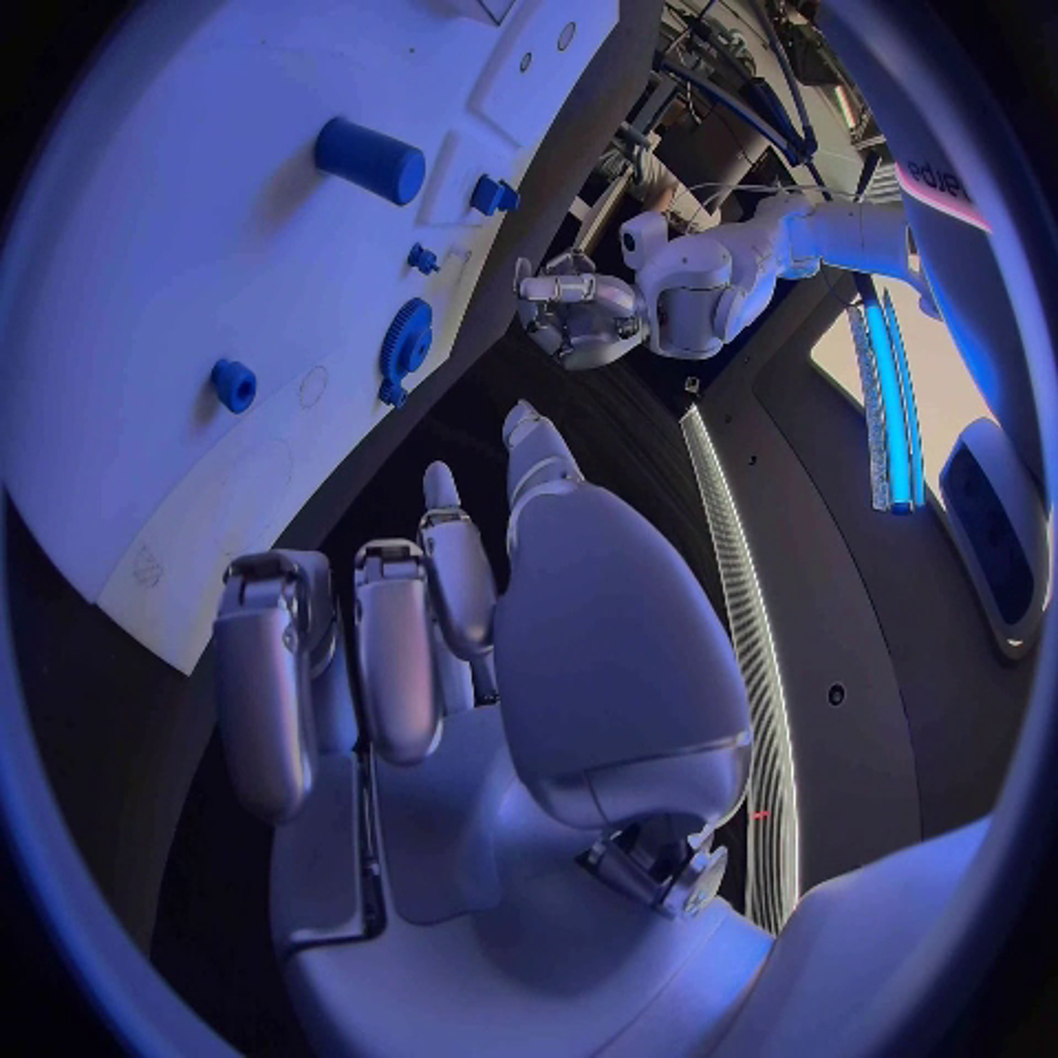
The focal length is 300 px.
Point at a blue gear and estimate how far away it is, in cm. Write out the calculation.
Pixel: (408, 336)
Opposite edges: (384, 399), (423, 301)
Size in pixels = √((423 − 384)² + (399 − 301)²) = 105 px
Physical size ≈ 7.3 cm
Distance from the camera = focal length × physical size ÷ size in pixels = 300 × 7.3 ÷ 105 = 20.9 cm
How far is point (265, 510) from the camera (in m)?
0.146
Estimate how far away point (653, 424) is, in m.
1.967
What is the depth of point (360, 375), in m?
0.188
